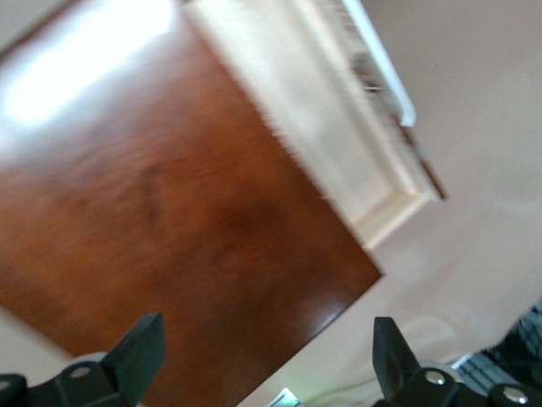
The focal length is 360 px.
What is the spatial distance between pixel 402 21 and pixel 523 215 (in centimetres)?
43.5

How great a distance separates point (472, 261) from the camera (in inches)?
26.04

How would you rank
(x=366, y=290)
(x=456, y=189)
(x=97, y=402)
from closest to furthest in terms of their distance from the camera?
1. (x=97, y=402)
2. (x=366, y=290)
3. (x=456, y=189)

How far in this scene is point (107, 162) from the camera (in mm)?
270

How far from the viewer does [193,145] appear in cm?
28.3

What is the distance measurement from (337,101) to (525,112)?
1.393ft

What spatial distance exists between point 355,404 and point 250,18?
2.248ft

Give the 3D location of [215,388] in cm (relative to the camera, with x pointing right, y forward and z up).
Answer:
(-5.4, 34.5, -17.9)

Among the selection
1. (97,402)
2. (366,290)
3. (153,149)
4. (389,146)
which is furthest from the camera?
(389,146)

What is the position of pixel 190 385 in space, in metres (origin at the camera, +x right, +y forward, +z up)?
(-0.076, 0.336, -0.172)

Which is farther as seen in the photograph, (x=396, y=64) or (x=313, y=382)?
(x=313, y=382)

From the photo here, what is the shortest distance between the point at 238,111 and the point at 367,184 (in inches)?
8.45

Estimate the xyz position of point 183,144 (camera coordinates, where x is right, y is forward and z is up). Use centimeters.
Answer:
(-6.8, 28.0, 4.5)

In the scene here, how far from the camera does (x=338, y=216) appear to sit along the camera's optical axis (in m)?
0.330

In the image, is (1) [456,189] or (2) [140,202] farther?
(1) [456,189]

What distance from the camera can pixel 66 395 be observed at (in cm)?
10.4

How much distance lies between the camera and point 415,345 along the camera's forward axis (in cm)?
68.1

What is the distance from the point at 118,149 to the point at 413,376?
0.804 ft

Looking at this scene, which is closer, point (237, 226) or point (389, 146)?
point (237, 226)

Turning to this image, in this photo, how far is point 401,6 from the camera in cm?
50.8

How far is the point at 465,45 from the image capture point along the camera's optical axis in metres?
0.546

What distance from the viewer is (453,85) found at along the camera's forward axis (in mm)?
560

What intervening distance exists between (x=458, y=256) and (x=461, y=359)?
0.795 ft
